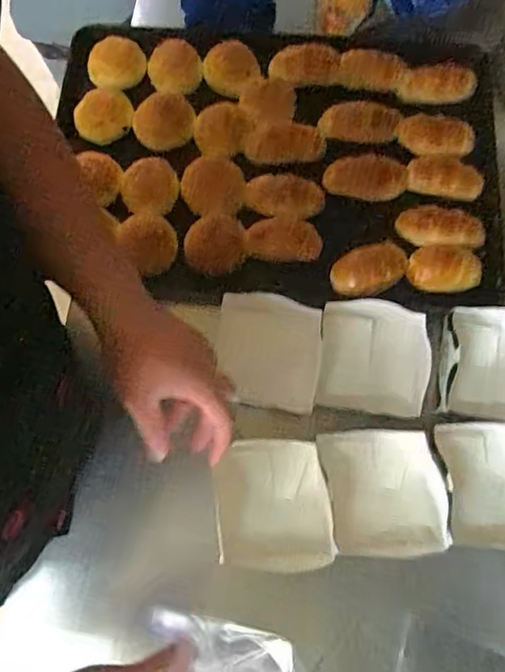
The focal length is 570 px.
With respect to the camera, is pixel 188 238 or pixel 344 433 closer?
pixel 344 433

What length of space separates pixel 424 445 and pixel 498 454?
9.5 cm

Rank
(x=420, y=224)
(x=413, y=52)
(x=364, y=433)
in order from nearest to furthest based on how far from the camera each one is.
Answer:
1. (x=364, y=433)
2. (x=420, y=224)
3. (x=413, y=52)

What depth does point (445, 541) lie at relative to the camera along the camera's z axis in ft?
2.103

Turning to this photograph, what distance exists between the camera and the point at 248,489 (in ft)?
2.186

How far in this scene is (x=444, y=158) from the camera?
2.451 ft

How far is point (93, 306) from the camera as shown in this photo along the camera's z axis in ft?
1.479

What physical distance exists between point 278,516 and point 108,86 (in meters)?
0.603

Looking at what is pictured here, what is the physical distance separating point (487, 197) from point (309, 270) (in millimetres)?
248

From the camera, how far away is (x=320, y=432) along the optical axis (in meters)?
0.662

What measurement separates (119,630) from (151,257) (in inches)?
17.30

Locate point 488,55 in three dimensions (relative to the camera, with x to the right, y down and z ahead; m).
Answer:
(0.324, -0.387, 0.774)

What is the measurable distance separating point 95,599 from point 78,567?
4.1 cm

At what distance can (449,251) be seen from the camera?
0.708m

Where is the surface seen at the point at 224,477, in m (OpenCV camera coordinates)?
(-0.033, 0.161, 0.670)

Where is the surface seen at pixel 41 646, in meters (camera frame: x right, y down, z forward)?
(-0.245, 0.357, 0.678)

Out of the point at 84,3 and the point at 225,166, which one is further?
the point at 84,3

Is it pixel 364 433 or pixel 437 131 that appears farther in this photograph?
pixel 437 131

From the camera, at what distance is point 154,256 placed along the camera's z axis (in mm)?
719

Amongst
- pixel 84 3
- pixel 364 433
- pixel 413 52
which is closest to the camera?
pixel 364 433

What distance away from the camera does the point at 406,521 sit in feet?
2.132

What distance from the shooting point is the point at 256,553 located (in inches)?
26.07

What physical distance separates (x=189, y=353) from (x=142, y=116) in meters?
0.431
